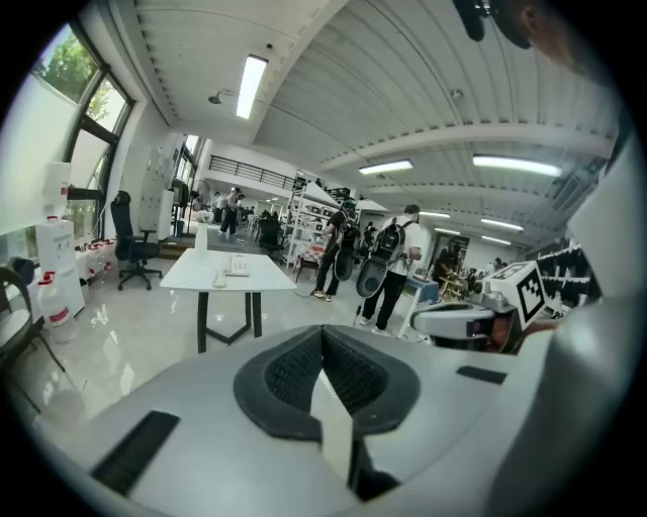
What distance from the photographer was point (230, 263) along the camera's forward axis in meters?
0.849

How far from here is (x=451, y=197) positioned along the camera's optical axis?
3.346 meters

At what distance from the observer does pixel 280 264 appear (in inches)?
148.49

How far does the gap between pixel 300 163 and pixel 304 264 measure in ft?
9.469

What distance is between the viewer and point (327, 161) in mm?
3676

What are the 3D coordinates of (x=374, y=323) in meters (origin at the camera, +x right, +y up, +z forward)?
(0.732, -0.956, 1.952)

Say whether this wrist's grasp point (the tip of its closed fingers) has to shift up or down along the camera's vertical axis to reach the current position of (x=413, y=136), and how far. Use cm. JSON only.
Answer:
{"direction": "up", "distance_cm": 188.3}

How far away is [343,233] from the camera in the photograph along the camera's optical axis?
2232 millimetres

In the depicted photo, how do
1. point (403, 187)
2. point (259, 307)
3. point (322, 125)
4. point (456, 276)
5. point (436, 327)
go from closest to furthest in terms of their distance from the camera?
point (436, 327)
point (259, 307)
point (322, 125)
point (456, 276)
point (403, 187)

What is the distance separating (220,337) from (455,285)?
4.481 m

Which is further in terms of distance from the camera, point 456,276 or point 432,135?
point 456,276

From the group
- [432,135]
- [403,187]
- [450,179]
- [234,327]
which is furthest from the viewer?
[403,187]

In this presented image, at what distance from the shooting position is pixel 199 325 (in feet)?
2.426

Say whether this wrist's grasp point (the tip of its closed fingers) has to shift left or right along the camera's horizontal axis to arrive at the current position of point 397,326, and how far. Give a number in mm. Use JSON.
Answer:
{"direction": "right", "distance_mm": 1124}

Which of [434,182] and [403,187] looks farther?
[403,187]

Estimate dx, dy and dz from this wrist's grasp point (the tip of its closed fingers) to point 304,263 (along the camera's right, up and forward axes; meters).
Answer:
(-0.335, -0.099, 2.789)

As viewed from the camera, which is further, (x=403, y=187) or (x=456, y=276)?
(x=403, y=187)

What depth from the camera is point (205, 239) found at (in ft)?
3.238

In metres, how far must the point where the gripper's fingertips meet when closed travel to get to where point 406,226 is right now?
1.787

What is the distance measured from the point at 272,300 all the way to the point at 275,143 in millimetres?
3462

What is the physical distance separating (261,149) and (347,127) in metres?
2.180

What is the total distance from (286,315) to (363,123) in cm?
305.0

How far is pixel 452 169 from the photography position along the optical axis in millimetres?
2229

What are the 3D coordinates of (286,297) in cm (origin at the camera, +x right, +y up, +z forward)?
(-53.0, -63.8, 221.4)

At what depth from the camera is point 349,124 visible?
2047mm

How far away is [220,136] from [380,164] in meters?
3.409

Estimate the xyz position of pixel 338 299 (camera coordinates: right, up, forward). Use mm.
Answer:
(284, -773, 2582)
